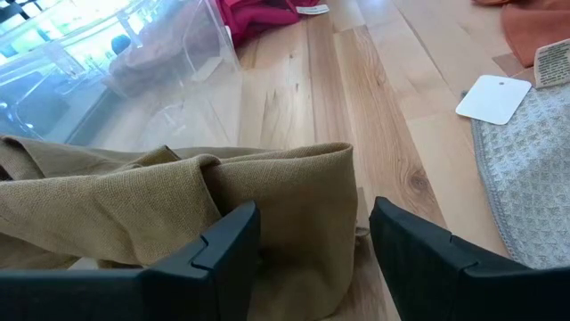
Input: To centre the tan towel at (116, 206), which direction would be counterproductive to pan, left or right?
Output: right
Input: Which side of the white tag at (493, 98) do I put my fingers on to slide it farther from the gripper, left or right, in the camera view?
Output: left
